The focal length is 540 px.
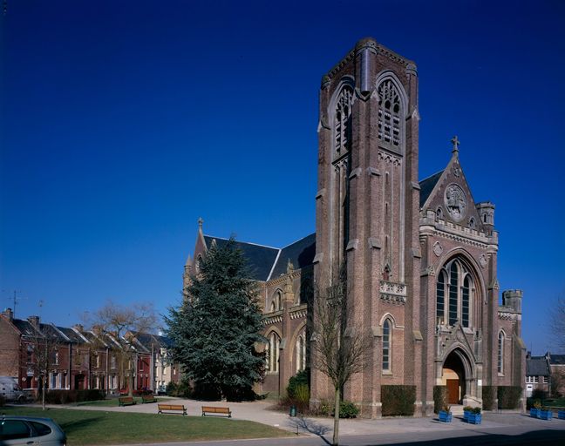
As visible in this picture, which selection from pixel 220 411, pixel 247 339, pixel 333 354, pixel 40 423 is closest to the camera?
pixel 40 423

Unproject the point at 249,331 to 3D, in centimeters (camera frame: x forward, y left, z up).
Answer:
(4475, 269, -894)

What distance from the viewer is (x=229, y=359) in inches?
1638

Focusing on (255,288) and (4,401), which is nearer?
(4,401)

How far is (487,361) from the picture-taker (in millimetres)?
40688

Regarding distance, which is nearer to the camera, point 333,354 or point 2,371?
point 333,354

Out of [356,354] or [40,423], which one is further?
[356,354]

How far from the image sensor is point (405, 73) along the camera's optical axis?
41.0 m

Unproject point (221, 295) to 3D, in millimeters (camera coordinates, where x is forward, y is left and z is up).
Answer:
(44250, 4937, -5931)

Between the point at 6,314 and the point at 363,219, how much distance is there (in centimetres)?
4226

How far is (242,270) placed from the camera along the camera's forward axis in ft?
152

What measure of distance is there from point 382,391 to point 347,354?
12.6 meters

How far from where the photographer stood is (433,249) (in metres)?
38.7

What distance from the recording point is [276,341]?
48406mm

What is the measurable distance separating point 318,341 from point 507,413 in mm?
20842

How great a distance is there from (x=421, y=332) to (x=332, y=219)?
10064 mm

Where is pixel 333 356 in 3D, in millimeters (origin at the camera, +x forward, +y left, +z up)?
(22703, -2132, -5594)

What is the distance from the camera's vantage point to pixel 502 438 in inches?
963

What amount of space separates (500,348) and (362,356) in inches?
682

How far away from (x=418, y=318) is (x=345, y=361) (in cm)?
1531

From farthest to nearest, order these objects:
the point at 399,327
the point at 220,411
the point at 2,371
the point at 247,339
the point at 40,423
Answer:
the point at 2,371 > the point at 247,339 > the point at 399,327 > the point at 220,411 > the point at 40,423

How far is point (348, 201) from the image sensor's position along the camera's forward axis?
127 feet

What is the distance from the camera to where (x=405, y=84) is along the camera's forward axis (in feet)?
134
